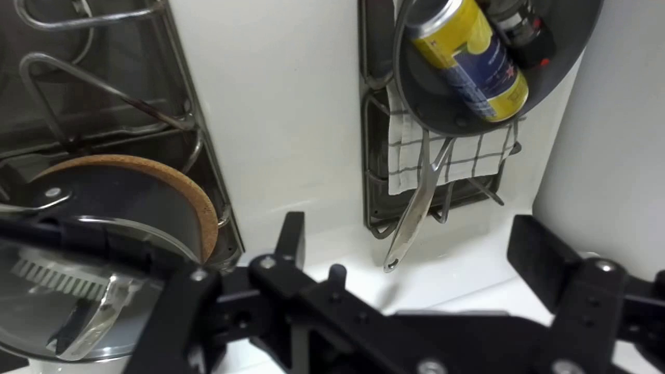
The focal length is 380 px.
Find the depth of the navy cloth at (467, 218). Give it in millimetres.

no navy cloth in this image

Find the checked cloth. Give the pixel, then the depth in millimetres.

(473, 159), 475 mm

